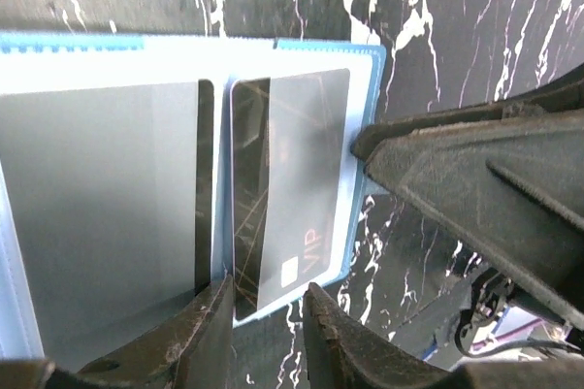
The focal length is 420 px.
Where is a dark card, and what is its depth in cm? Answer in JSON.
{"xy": [105, 149], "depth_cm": 10.0}
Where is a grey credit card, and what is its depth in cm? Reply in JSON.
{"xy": [288, 109], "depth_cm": 13.2}
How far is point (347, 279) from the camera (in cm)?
22.0
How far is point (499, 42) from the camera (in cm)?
22.1
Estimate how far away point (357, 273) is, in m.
0.22
